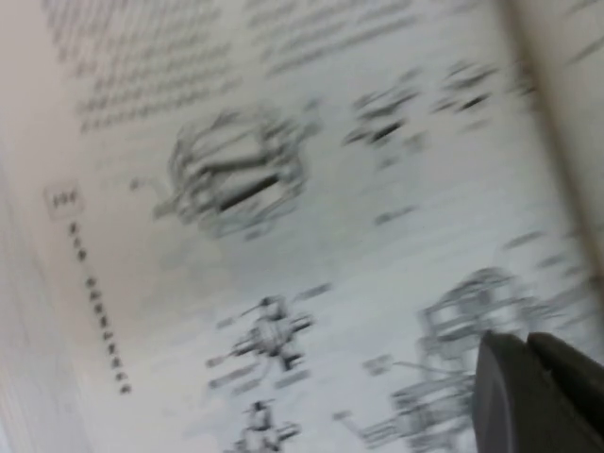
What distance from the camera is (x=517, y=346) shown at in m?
0.103

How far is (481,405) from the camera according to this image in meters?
0.110

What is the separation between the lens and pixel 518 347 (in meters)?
0.103

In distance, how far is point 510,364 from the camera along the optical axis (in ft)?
0.314

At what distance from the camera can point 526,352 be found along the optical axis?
10.1 centimetres

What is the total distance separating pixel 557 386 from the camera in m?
0.091

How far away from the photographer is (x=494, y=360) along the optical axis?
0.100m

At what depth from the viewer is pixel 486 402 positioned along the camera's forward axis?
0.347 feet
